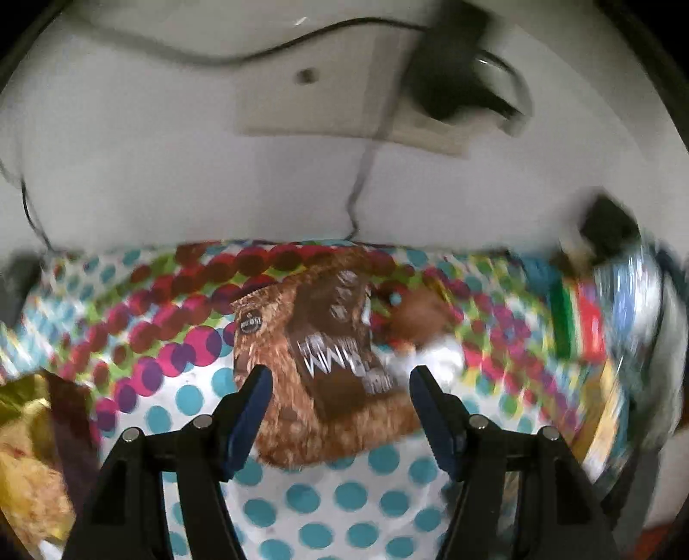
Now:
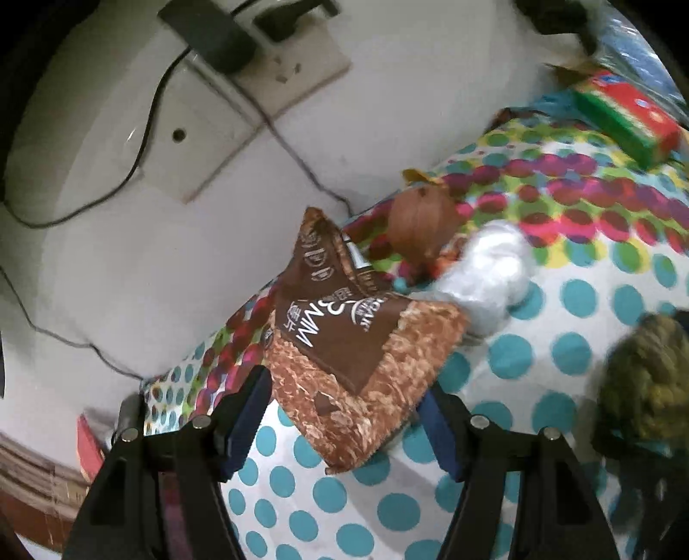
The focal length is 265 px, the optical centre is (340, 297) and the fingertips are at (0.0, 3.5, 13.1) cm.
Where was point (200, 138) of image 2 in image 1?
[317, 99]
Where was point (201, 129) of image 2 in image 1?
[326, 94]
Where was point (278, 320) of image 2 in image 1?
[290, 334]
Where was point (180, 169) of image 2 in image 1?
[272, 106]
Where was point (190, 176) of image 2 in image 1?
[273, 118]
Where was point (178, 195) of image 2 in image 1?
[244, 121]
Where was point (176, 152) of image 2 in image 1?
[287, 87]
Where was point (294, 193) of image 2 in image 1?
[325, 195]
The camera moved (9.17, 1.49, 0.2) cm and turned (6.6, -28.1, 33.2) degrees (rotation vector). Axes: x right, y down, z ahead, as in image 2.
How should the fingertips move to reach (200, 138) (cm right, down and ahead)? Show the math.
Match in image 1: (317, 99)
Lens distortion: too large to triangulate
Depth: about 14.7 cm
Right of the camera: about -10.2 cm
Down from the camera: about -11.6 cm
From the fingertips = (right, down, depth) - fingertips = (-10.2, -11.6, 14.7) - (0.0, 3.5, 13.1) = (-10.2, -15.1, 1.6) cm
Would closing now pinch that exact spot? no
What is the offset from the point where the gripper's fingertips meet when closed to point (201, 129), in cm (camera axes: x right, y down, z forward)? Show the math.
Match in image 1: (326, 94)
Lens distortion: too large to triangulate
Depth: about 14.2 cm
Right of the camera: about -9.9 cm
Down from the camera: about -12.1 cm
From the fingertips = (right, down, depth) - fingertips = (-9.9, -12.1, 14.2) - (0.0, 3.5, 13.1) = (-9.9, -15.6, 1.1) cm
Would closing now pinch that exact spot? no
